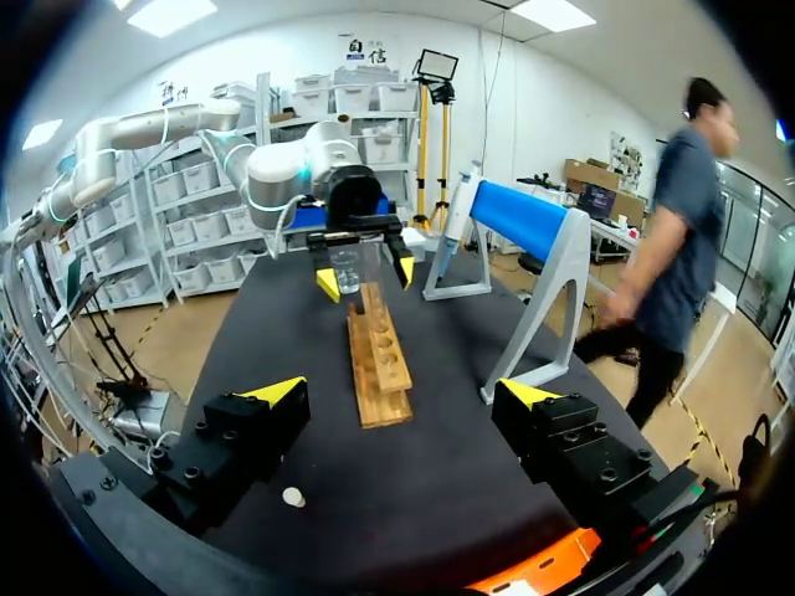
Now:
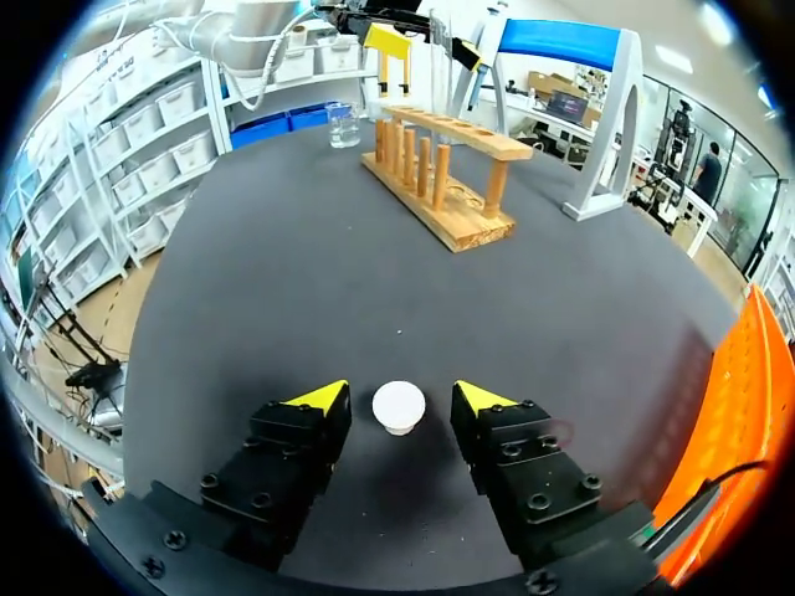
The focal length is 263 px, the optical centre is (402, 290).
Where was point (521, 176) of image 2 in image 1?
[468, 348]
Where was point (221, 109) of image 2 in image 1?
hidden
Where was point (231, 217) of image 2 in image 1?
[251, 354]
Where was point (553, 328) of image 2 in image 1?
[395, 490]
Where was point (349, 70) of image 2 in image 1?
[390, 162]
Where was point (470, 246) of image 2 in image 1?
[374, 427]
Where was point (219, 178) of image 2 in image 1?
[250, 296]
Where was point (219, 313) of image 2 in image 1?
hidden
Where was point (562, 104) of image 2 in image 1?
[591, 198]
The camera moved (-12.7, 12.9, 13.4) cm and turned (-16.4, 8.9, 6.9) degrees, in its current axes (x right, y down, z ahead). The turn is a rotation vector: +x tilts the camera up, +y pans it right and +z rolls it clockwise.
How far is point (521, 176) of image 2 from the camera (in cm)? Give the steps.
In image 1: (468, 348)
Lens distortion: too large to triangulate
Estimated depth ≈ 33.1 cm
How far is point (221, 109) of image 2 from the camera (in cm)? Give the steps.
In image 1: hidden, so can't triangulate
Estimated depth ≈ 109.7 cm
